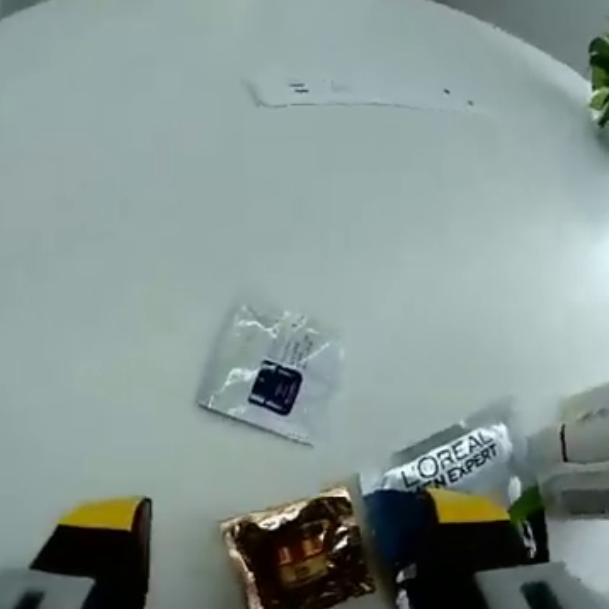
Q: Setting something down next to the paper slip @ column 359, row 91 but not between the paper slip @ column 359, row 91 and the silver sachet @ column 267, row 373, which side of the paper slip @ column 359, row 91 should it go, right or left?
A: Right
Q: Which side of the image, left or right, is nearer to the dark sachet @ column 453, row 466?
A: Right
Q: If the silver sachet @ column 267, row 373 drifted to the right in the image, would it gain clearance from the dark sachet @ column 453, row 466?
A: No
Q: A caption banner slides in from one edge of the photo. From which edge, bottom or top, must it come to cover the gold foil sachet @ column 296, row 558 before the dark sachet @ column 453, row 466?
A: Bottom
